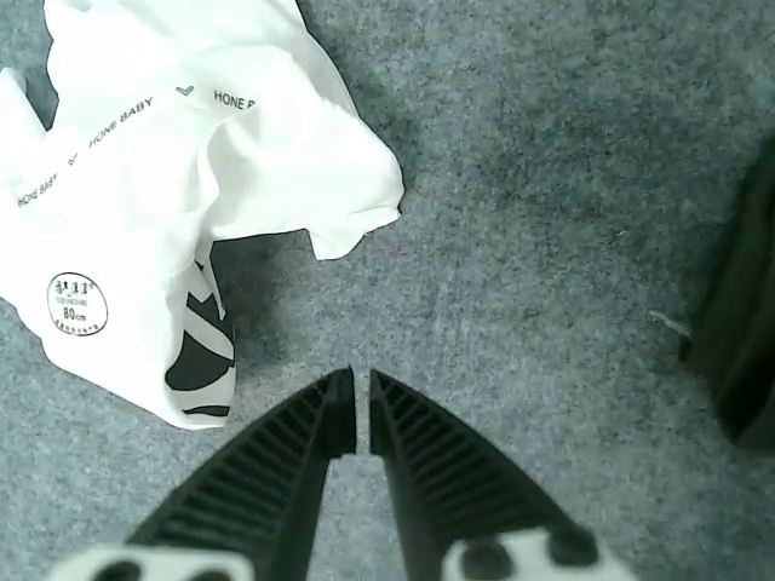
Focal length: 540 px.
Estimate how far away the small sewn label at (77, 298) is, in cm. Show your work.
Real size ~ 2.1 cm
Opposite edges: (77, 274), (77, 334)
Apparent size = 334 - 274 = 60 px
Depth = focal length * real size / apparent size = 540 * 2.1 / 60 = 18.9 cm
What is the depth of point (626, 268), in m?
0.233
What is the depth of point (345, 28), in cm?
23.3
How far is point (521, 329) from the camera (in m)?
0.241
